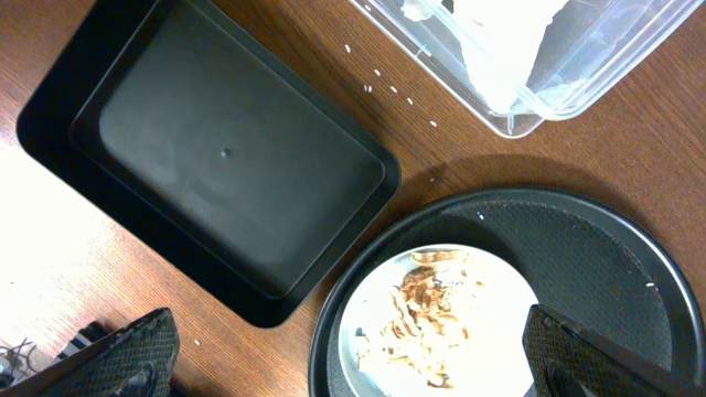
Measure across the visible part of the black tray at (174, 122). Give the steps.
Real size ≈ 28.0 cm
Edges: (71, 41), (345, 251)
Apparent size = √((345 - 71)² + (251 - 41)²) = 345 px
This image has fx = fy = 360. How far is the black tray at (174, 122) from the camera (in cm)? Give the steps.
Depth = focal length · real size / apparent size = 360 · 28.0 / 345 = 29.2 cm
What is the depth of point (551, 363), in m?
0.084
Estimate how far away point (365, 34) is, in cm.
31.2
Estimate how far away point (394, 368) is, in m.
0.341
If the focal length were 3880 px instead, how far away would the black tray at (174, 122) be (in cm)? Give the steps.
Depth = focal length · real size / apparent size = 3880 · 28.0 / 345 = 314.9 cm
